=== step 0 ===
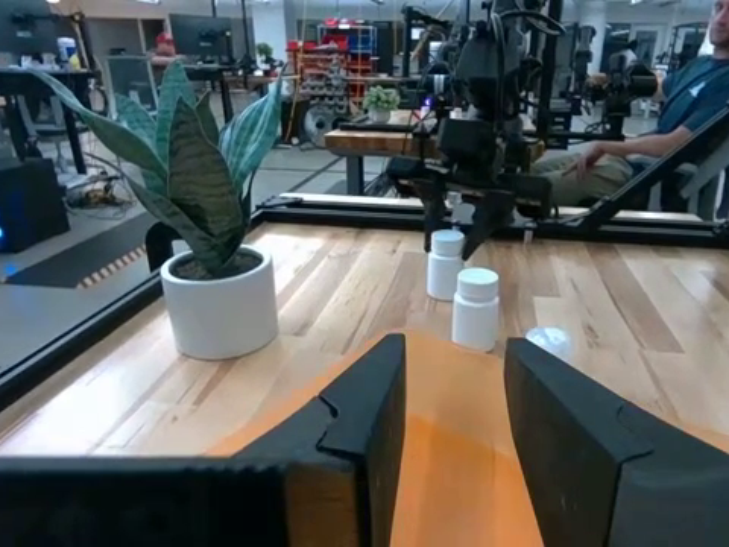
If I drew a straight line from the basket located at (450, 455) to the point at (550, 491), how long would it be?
I'd say 26.6cm.
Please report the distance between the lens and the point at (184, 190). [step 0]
Its depth is about 38.9cm.
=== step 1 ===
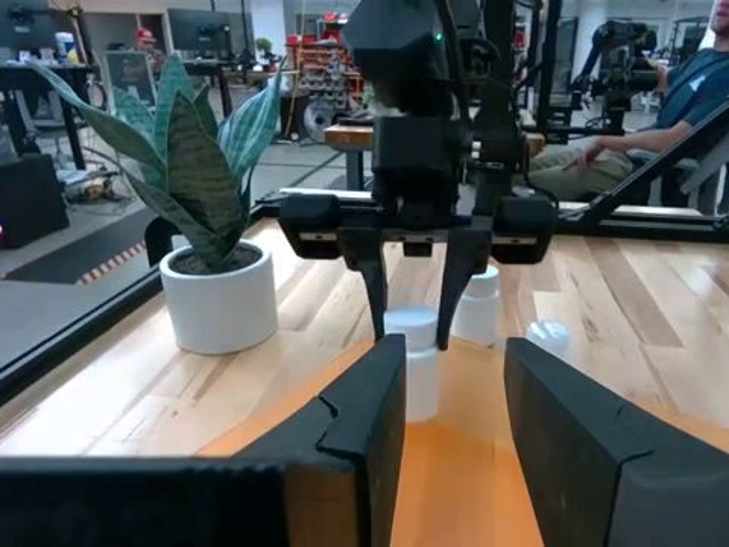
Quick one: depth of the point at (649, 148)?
The depth is 141.8cm.
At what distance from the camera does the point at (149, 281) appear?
About 55.6cm from the camera.
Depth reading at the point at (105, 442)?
35.3cm from the camera.
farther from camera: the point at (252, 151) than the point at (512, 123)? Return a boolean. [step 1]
False
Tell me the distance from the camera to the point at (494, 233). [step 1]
33.6cm, roughly.
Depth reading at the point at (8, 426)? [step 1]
Its depth is about 37.2cm.
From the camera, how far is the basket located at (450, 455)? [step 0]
I'd estimate 32.9cm.
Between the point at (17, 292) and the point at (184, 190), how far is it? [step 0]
Somewhere around 271.4cm.
